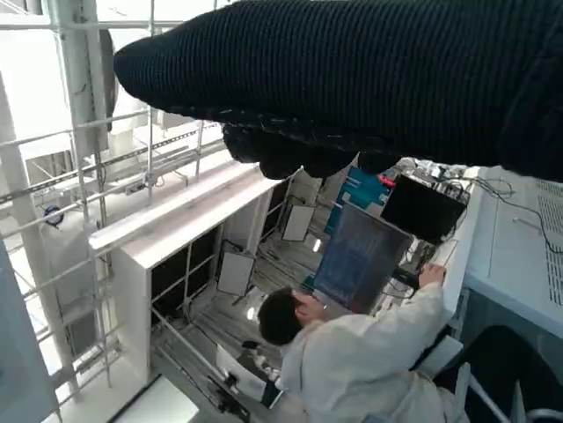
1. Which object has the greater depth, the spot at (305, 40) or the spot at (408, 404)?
The spot at (408, 404) is more distant.
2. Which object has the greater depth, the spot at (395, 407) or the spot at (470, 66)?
The spot at (395, 407) is more distant.
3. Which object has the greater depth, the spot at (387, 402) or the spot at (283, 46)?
The spot at (387, 402) is more distant.
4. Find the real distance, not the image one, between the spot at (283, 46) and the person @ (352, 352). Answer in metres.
Straight line: 0.914 meters.
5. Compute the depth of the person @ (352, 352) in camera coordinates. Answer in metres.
Approximately 0.876 meters.
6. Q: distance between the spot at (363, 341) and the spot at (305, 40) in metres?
Somewhere around 0.904 meters.
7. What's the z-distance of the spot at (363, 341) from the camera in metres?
Depth: 0.870 meters.
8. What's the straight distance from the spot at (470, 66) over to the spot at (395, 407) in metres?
About 0.990 meters.
